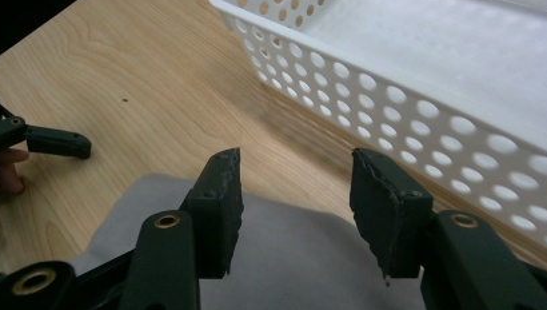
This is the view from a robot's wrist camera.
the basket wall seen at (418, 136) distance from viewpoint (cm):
13.8
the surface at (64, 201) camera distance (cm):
22.0
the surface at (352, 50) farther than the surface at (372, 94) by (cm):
8.6
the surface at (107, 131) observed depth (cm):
24.4
